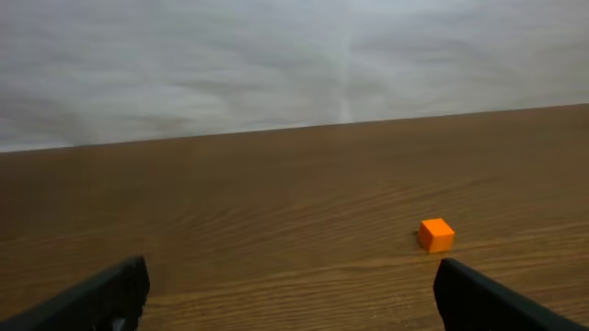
Horizontal alignment with the orange cube requires moving which way, left or right?
right
What is the depth gap between the gripper fingertips and the orange cube, along the approach direction only in mm?
198mm
